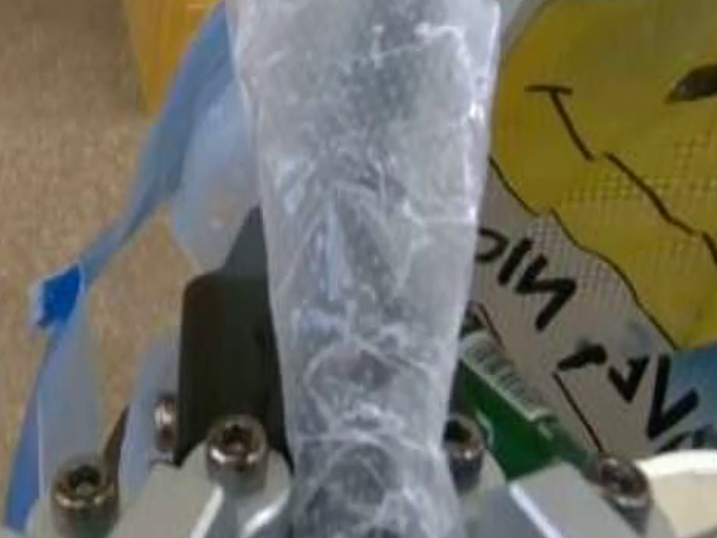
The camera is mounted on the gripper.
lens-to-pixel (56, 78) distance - 64.6 centimetres.
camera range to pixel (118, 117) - 64.9 centimetres.
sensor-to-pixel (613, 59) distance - 20.9 centimetres.
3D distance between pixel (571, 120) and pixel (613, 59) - 1.7 centimetres.
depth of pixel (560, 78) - 21.5 centimetres.
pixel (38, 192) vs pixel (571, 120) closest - Pixel (571, 120).
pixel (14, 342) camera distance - 49.4 centimetres.
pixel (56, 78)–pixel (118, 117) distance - 6.3 centimetres.
